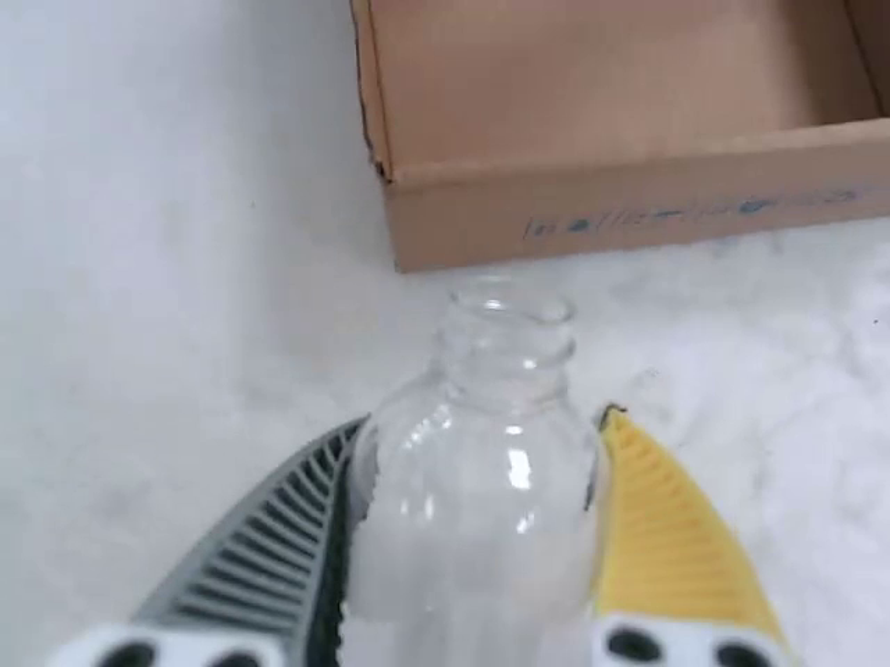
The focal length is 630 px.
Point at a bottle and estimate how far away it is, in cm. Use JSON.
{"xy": [474, 466], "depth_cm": 11.0}
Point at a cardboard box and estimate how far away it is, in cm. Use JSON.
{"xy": [538, 128], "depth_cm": 19.4}
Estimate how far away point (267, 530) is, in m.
0.096
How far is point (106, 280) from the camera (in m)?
0.183
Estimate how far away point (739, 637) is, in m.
0.076
